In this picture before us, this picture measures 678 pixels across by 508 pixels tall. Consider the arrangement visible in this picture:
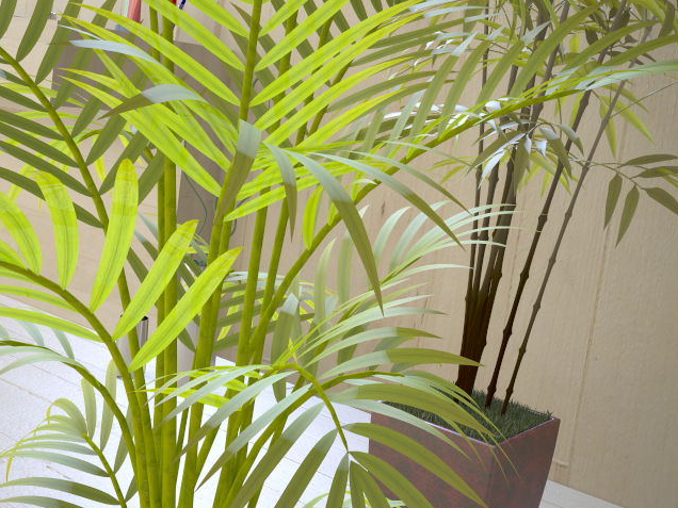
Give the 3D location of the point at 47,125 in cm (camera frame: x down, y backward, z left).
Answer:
(-36, -258, 81)

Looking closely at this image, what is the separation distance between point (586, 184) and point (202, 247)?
0.99m

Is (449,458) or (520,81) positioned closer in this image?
(520,81)

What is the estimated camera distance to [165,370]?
0.75 metres

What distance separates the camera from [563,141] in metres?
1.84

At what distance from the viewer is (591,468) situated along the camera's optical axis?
1.84 m

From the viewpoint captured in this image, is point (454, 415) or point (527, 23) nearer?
point (454, 415)

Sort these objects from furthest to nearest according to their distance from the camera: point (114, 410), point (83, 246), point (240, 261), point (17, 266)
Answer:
point (83, 246)
point (240, 261)
point (114, 410)
point (17, 266)

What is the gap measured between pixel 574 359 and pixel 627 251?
0.77ft

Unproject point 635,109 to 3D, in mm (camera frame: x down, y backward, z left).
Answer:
(-269, -1750, -549)

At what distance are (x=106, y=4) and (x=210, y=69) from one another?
58.1 inches

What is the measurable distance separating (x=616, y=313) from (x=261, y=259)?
888mm

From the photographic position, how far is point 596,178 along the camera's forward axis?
180 cm

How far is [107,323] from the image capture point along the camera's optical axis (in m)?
2.47

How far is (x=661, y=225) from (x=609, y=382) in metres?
0.32

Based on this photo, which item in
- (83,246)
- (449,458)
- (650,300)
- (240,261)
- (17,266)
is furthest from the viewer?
(83,246)

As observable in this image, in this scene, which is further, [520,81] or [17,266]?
[520,81]

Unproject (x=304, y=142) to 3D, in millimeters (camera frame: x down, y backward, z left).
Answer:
(-86, -722, 27)

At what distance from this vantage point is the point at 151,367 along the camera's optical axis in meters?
2.25

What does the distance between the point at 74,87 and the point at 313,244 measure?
0.80 feet

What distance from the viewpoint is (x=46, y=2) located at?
83 centimetres

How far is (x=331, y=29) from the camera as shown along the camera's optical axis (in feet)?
7.07

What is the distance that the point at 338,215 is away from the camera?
2.57ft
